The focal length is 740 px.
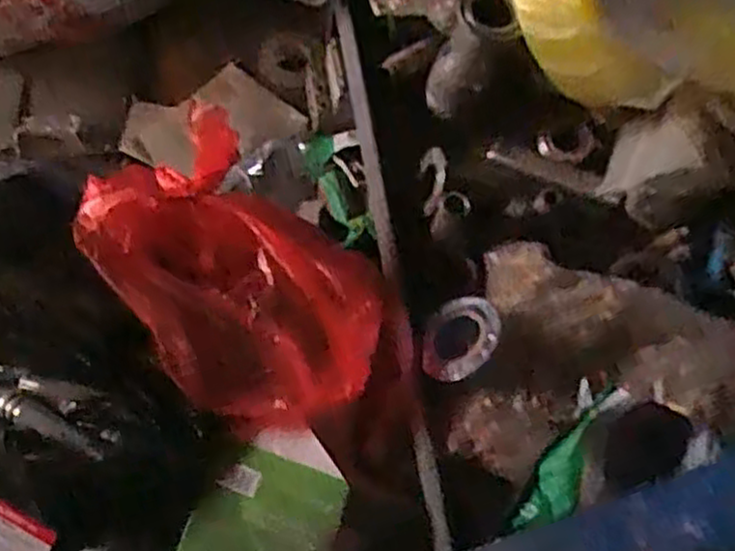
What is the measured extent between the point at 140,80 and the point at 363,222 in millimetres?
308

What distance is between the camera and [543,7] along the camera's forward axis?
0.548 m

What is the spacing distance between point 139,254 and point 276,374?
4.94 inches

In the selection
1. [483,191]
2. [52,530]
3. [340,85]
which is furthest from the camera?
[340,85]

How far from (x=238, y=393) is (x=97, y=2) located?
357 mm

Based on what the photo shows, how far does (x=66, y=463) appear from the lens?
1.520 feet

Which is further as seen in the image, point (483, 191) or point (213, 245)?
point (483, 191)

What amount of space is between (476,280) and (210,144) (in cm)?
20.9

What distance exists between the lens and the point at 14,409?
481mm

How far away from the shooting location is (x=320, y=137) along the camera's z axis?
2.174 ft

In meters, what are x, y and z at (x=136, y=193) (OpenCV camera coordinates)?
(-0.155, -0.053, 0.489)

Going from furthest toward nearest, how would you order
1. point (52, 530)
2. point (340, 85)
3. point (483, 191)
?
1. point (340, 85)
2. point (483, 191)
3. point (52, 530)

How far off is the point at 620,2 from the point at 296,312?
276 millimetres

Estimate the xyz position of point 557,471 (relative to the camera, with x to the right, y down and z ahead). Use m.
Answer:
(0.110, 0.118, 0.449)

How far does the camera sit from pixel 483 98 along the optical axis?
61.3 centimetres

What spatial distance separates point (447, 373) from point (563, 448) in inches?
3.33

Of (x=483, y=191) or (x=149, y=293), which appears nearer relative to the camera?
(x=149, y=293)

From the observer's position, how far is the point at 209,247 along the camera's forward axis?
51.1 centimetres

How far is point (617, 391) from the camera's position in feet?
1.487

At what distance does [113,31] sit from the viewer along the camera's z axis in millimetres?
666

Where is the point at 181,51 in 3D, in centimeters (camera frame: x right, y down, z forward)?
(-18.1, -20.7, 72.5)

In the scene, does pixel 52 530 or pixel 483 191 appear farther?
pixel 483 191

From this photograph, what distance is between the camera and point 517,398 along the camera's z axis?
494mm
